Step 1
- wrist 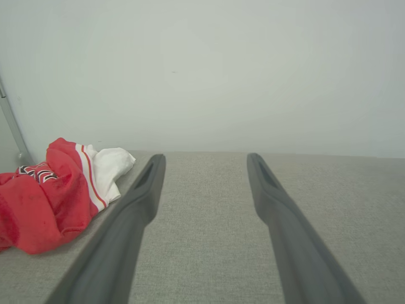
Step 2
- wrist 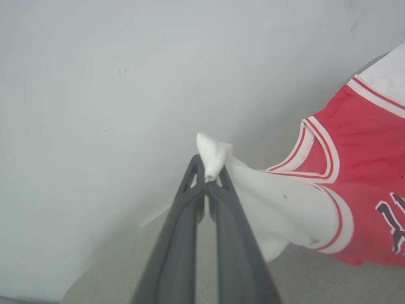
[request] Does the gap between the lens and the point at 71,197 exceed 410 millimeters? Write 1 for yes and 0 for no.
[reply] 1
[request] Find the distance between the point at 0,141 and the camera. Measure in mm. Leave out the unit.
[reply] 428
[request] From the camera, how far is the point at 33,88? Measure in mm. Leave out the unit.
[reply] 397
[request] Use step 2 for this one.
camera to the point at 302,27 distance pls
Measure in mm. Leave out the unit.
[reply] 509
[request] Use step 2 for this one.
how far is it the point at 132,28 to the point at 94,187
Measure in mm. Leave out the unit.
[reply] 410
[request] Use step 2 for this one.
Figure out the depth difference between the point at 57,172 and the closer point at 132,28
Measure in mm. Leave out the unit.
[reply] 117
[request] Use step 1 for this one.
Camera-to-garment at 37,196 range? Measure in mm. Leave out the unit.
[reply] 245
